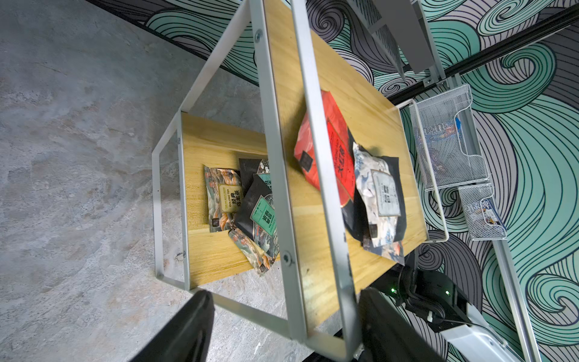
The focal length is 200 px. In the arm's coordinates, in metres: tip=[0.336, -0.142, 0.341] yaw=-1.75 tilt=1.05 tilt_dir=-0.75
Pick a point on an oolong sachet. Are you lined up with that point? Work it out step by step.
Oolong sachet: at (223, 200)
Going straight down, the gripper lands at: (142, 275)
Error right in the picture ≈ 0.042 m
Error up in the picture ≈ 0.088 m
Picture right, in the arm's axes = (cos(yaw), sin(yaw)) = (cos(-1.75), sin(-1.75)) = (-0.178, -0.984)
Picture up, in the arm's axes = (-sin(yaw), cos(yaw)) = (0.984, -0.178)
Move = error right × picture right + error up × picture up = 0.042 × (-0.178, -0.984) + 0.088 × (0.984, -0.178) = (0.079, -0.057) m
Goal = tip + move = (0.336, -0.142) + (0.079, -0.057) = (0.415, -0.199) m
Length of the move = √(0.079² + (-0.057)²) = 0.097 m
Lined up (within 0.02 m)? 0.097 ≥ 0.02, so no
